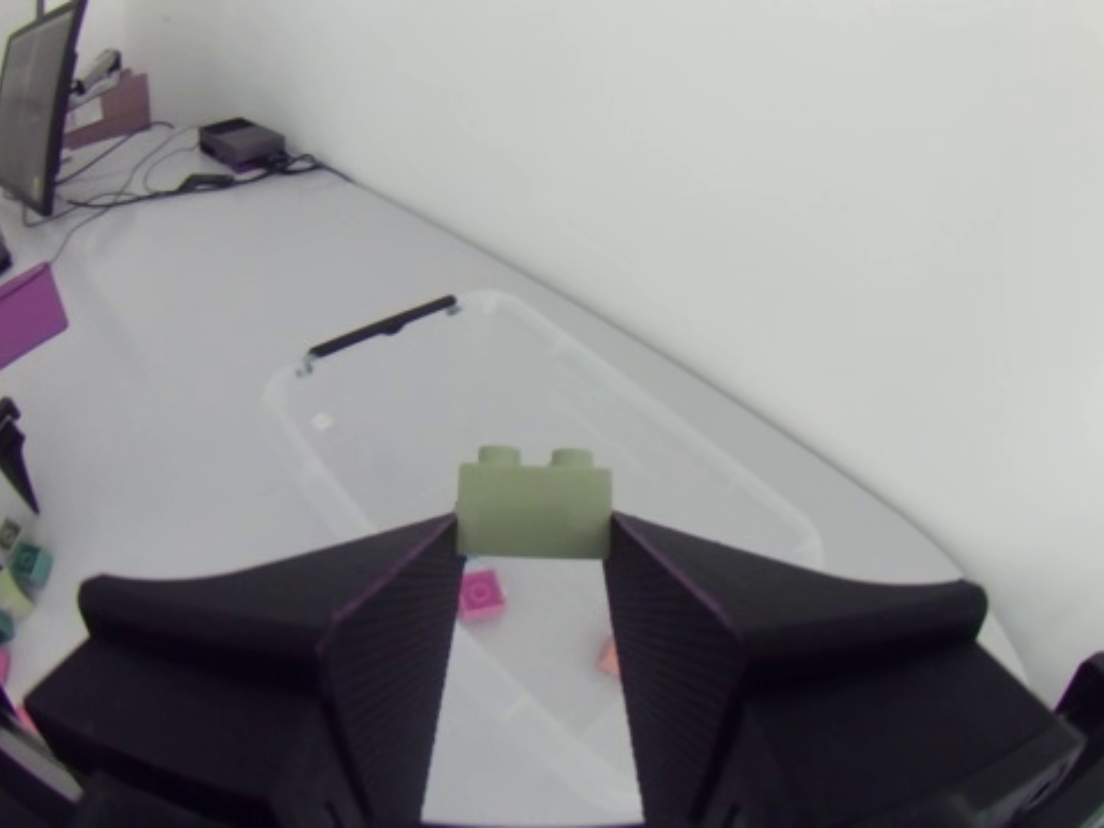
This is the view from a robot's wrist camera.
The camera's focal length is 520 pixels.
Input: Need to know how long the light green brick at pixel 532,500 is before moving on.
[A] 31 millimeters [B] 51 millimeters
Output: [A] 31 millimeters
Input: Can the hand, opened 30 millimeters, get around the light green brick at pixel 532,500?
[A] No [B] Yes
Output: [B] Yes
